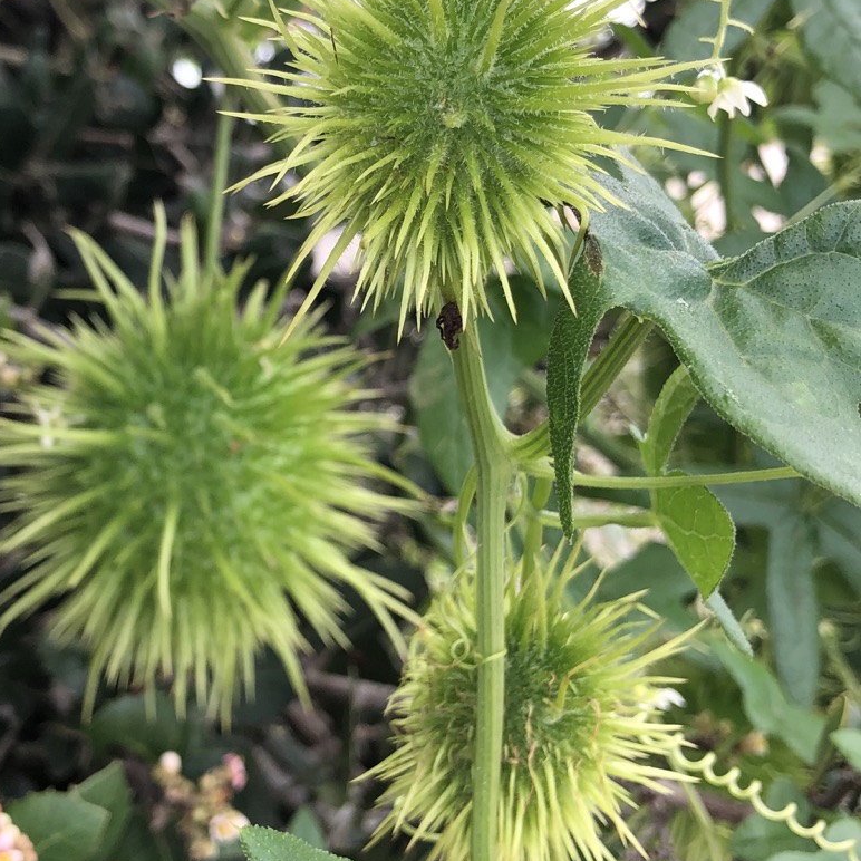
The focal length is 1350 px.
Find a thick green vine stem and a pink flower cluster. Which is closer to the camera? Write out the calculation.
Thick green vine stem: pixel (489, 591), depth ~ 21.6 cm
Pink flower cluster: pixel (203, 803), depth ~ 28.7 cm
Comparison: 21.6 < 28.7
Answer: thick green vine stem
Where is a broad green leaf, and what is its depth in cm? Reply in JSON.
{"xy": [572, 369], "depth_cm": 19.2}
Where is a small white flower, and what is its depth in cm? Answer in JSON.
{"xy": [726, 93], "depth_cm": 21.3}
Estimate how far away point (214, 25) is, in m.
0.264
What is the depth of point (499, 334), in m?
0.292
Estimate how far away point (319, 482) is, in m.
0.294
